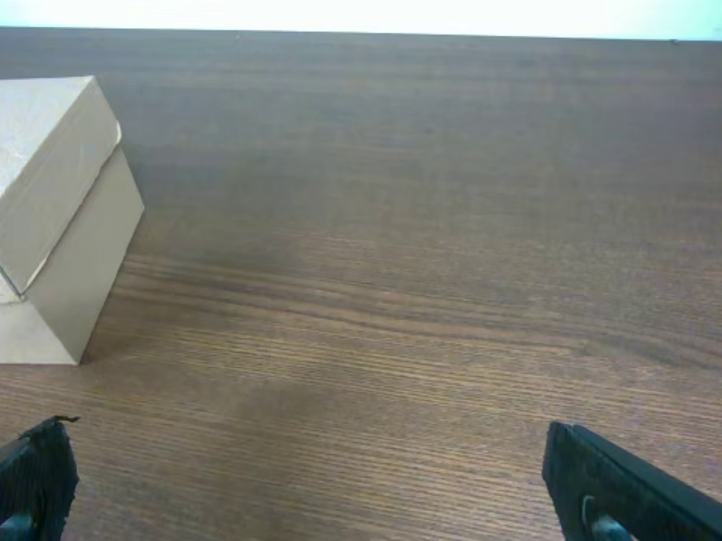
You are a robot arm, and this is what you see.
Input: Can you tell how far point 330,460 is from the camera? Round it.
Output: About 0.22 m.
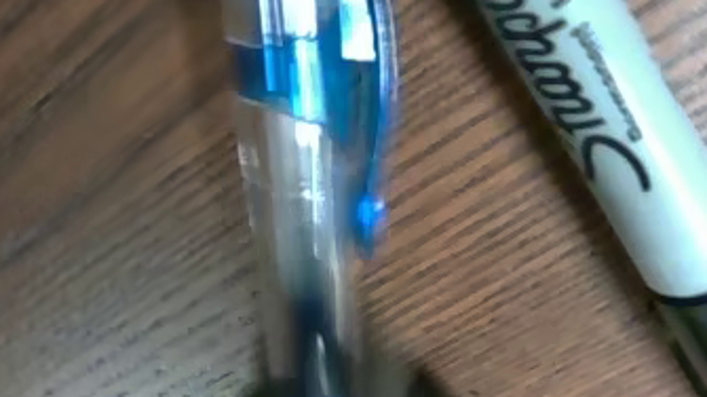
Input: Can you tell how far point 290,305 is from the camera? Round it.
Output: About 0.09 m.
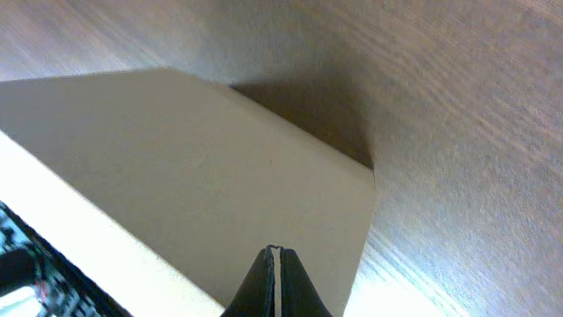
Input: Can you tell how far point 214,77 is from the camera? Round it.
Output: About 0.34 m.
